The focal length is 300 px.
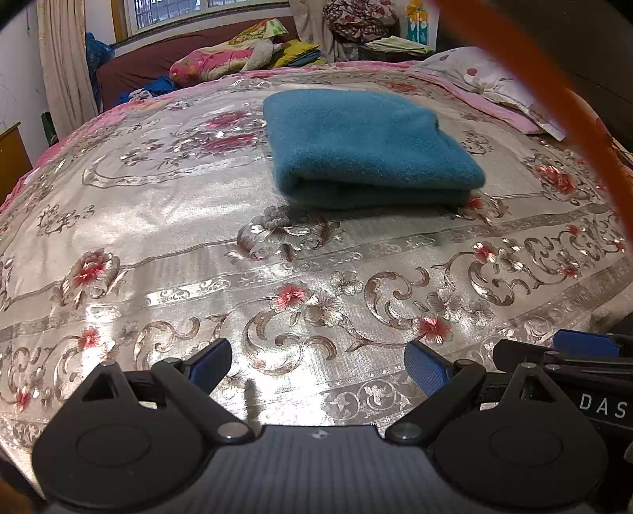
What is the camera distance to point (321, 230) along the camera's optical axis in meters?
0.27

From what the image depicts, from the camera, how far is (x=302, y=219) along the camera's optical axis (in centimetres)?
28.3

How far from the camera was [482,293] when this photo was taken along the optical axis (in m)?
0.21

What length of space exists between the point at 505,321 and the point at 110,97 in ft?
8.65

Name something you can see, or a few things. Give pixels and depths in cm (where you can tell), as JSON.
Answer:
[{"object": "glossy floral bedspread", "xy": [158, 221], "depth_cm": 29.2}, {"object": "floral pillow", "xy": [213, 63], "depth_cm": 135.3}, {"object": "teal fleece garment", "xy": [363, 146], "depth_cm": 26.9}, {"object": "beige curtain", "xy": [65, 59]}, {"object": "dark red sofa", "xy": [158, 55], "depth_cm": 146.2}]

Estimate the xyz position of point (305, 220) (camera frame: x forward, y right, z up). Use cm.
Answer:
(28.1, -1.4, 5.3)

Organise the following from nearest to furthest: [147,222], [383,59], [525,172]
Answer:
[147,222] < [525,172] < [383,59]

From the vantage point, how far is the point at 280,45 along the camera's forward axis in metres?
1.42

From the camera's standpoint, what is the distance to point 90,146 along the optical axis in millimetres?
588

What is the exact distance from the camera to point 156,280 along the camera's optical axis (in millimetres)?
235

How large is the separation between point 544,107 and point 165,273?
0.83 m

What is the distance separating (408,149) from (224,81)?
3.221 feet

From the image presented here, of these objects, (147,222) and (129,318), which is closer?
(129,318)

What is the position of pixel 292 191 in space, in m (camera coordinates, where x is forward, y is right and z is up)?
(0.262, -0.025, 0.076)

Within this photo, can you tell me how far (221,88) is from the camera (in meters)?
0.79

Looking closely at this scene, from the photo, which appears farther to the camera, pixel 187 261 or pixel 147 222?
pixel 147 222

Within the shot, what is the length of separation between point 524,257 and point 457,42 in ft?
4.96

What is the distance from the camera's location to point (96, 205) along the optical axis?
12.60 inches
